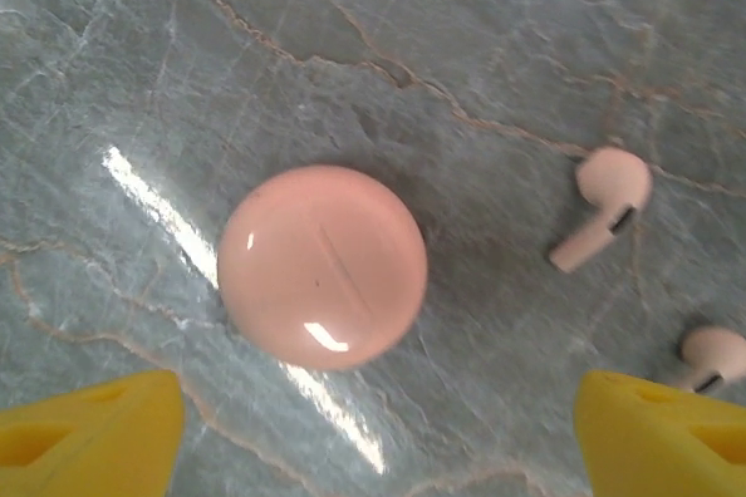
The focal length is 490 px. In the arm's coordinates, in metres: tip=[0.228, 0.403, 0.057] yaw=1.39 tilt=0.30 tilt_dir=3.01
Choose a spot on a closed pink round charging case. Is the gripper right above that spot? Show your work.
Closed pink round charging case: pixel (322, 265)
Where the gripper would land: (379, 343)
Error right in the picture ~ -0.014 m
Error up in the picture ~ 0.020 m
Picture right, in the arm's axes = (cos(yaw), sin(yaw)) = (cos(1.39), sin(1.39)) = (0.180, 0.984)
Picture up, in the arm's axes = (-sin(yaw), cos(yaw)) = (-0.984, 0.180)
Move = error right * picture right + error up * picture up = -0.014 * (0.180, 0.984) + 0.020 * (-0.984, 0.180) = (-0.022, -0.010) m
Target = tip + move = (0.228, 0.403) + (-0.022, -0.010) = (0.206, 0.393) m
Distance to move = sqrt((-0.022)**2 + (-0.010)**2) = 0.024 m
Lined up (within 0.02 m)? 0.024 >= 0.02, so no
